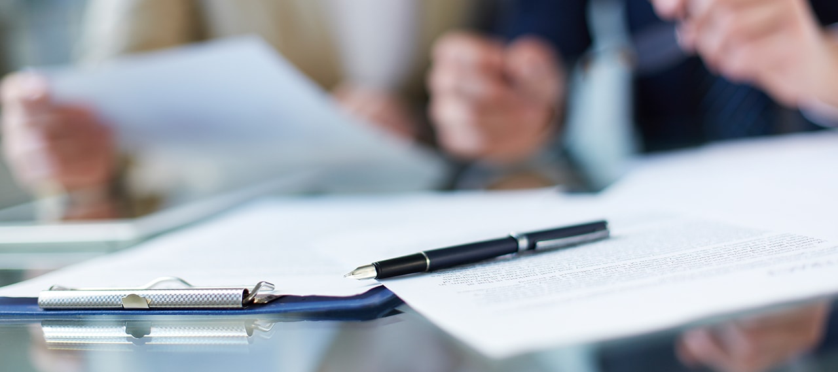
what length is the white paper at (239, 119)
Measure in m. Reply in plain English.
Looks like 0.287 m.
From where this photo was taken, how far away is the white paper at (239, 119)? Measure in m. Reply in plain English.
I'd estimate 0.521 m.
